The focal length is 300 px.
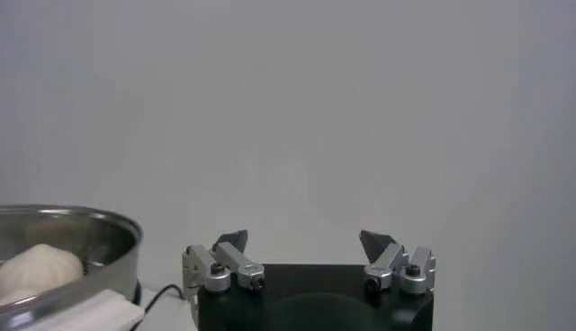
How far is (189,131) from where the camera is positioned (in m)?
0.581

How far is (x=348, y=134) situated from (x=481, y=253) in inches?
10.52

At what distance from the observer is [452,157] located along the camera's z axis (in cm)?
44.5

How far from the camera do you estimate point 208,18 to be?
55.6 centimetres

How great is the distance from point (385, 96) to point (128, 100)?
510mm

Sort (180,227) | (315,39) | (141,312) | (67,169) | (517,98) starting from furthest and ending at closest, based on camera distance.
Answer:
(67,169) > (180,227) > (315,39) > (517,98) > (141,312)

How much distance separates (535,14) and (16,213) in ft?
2.422

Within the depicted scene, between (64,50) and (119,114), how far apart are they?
20.2 centimetres

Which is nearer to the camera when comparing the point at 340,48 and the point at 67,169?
the point at 340,48

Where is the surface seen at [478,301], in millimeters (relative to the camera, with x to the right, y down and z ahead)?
(283, 201, 447)

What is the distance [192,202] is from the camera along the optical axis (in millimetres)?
592

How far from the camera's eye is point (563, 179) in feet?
1.330

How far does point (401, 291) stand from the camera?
0.484 feet

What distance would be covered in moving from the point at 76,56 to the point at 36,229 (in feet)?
1.425

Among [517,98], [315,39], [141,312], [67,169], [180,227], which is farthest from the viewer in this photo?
[67,169]

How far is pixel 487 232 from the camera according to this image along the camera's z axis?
0.438 metres

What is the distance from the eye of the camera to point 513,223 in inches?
16.81

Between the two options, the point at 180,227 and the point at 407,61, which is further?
the point at 180,227

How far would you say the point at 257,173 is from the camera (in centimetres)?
54.4

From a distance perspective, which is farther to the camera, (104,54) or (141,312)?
(104,54)

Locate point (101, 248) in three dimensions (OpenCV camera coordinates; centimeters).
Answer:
(-24.5, 10.2, 38.1)

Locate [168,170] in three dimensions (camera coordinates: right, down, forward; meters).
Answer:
(-0.248, 0.003, 0.603)

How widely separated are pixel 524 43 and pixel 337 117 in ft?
0.899
